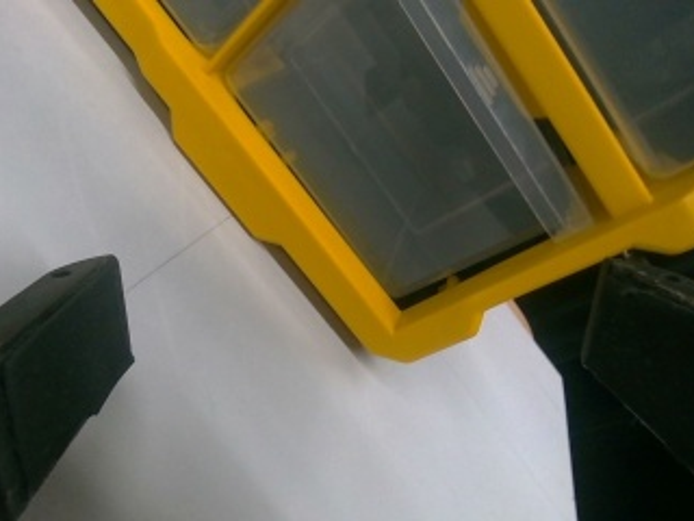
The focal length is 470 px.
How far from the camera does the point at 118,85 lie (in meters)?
0.17

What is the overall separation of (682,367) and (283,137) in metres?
0.14

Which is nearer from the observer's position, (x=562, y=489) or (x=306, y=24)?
(x=306, y=24)

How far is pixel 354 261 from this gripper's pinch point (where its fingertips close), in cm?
7.6

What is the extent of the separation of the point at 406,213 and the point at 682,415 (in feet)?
0.38

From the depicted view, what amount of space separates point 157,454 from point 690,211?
160 millimetres

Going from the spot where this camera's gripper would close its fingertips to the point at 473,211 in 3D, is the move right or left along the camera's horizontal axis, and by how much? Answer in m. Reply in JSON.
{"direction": "right", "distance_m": 0.044}

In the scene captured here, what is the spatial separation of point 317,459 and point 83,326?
0.374 feet

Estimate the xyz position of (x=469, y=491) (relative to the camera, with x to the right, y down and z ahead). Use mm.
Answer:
(58, 109, 226)

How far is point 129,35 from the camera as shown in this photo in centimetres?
16.3

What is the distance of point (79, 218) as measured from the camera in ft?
0.43

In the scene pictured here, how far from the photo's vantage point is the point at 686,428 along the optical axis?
77 mm

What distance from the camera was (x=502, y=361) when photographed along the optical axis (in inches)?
13.34

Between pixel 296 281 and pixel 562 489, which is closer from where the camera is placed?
pixel 296 281

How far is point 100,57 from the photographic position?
0.546 ft

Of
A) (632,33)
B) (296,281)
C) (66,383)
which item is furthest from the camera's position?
(296,281)

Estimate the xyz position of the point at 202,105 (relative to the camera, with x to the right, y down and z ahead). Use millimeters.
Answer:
(-51, -55, 164)

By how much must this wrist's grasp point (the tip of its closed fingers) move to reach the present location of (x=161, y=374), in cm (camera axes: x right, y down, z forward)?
(-5.3, 2.6, 1.6)

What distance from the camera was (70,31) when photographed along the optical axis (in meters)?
0.16

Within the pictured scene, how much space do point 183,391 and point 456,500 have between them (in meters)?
0.14

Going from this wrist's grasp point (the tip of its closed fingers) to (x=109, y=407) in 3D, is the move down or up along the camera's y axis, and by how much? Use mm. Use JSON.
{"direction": "down", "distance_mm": 30}

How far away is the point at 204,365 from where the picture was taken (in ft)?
0.47

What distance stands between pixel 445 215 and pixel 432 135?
0.03 m

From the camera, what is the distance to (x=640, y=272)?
8.4cm

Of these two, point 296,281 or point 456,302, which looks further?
point 296,281

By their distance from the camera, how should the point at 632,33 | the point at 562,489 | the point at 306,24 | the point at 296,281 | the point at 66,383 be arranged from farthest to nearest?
the point at 562,489, the point at 296,281, the point at 306,24, the point at 632,33, the point at 66,383

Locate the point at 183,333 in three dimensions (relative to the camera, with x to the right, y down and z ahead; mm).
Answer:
(-50, 22, 141)
